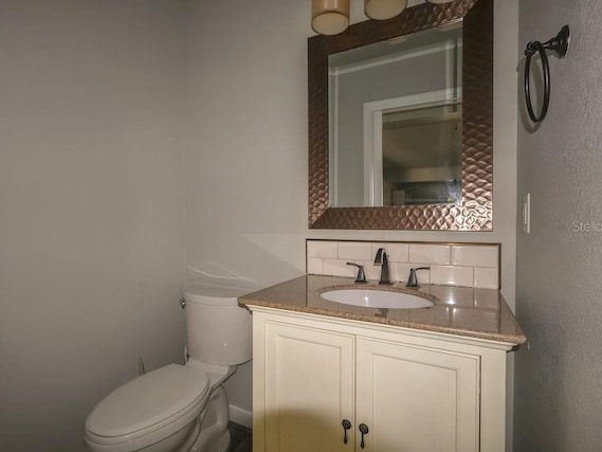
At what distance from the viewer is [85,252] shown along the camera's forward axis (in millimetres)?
1423

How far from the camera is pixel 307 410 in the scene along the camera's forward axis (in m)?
1.00

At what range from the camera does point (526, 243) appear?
1031 mm

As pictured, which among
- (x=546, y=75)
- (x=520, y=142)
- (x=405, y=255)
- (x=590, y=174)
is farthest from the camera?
(x=405, y=255)

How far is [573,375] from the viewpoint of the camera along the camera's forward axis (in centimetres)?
65

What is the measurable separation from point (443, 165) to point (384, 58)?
542 mm

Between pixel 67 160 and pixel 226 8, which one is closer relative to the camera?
pixel 67 160

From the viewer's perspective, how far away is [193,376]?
1.35 meters

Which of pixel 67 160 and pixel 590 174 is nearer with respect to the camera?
pixel 590 174

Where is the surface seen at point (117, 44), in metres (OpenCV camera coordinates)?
(-0.91, -0.90, 1.54)

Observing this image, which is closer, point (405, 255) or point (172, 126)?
point (405, 255)

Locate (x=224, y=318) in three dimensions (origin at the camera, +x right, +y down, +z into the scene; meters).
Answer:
(-0.37, 0.44, 1.49)

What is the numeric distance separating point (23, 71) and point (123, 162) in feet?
1.62

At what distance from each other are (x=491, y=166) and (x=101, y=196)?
1705mm

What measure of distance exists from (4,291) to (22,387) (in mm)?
397

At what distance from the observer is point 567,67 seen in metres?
0.68

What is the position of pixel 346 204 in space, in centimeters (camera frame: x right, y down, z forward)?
(21, -10, 146)

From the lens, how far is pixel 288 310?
1.00 meters

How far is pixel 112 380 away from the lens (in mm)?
1527

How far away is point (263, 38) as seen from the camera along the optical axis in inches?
64.6

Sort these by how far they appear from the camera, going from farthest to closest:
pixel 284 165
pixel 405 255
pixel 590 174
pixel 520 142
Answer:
pixel 284 165 > pixel 405 255 > pixel 520 142 > pixel 590 174

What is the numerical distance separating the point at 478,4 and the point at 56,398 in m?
2.34

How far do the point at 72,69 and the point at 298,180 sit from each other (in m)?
1.12
